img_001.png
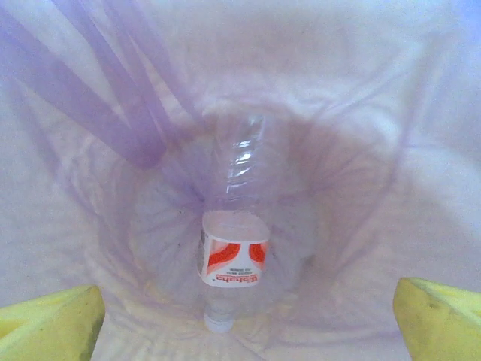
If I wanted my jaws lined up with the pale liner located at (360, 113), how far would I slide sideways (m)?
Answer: right: 0.076
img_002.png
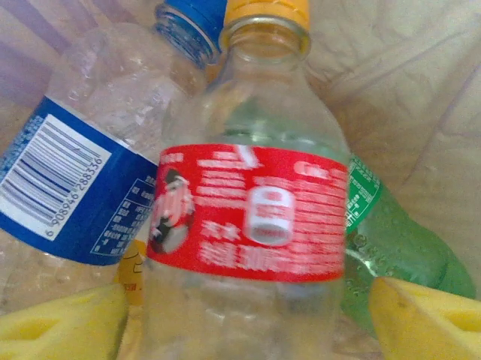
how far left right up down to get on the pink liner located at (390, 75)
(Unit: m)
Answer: right: 0.072, up: 0.059
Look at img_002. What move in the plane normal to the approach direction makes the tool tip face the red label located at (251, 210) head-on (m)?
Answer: right: 0.001, up: 0.037
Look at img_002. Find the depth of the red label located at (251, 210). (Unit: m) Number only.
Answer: 0.069
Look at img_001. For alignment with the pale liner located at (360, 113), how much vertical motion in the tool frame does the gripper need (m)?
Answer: up: 0.032
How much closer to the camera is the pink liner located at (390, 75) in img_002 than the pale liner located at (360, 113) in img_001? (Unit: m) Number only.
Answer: 0.046
